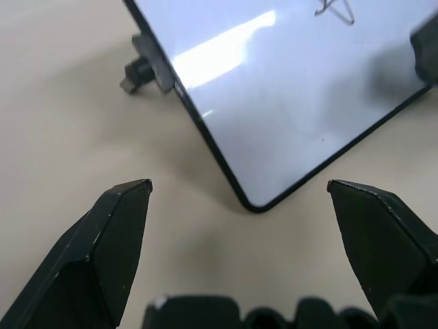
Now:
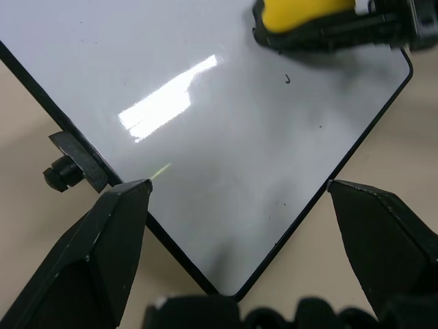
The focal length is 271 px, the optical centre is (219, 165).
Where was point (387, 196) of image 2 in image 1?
on the gripper
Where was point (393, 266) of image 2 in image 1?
on the gripper
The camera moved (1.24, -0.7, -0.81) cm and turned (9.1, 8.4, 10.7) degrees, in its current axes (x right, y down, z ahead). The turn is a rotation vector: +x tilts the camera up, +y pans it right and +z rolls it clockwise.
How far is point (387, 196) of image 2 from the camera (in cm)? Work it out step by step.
Match in image 1: it moves with the camera, so can't triangulate
Depth: about 7.6 cm
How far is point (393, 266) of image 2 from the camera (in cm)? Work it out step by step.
Match in image 1: it moves with the camera, so can't triangulate
Depth: about 6.8 cm
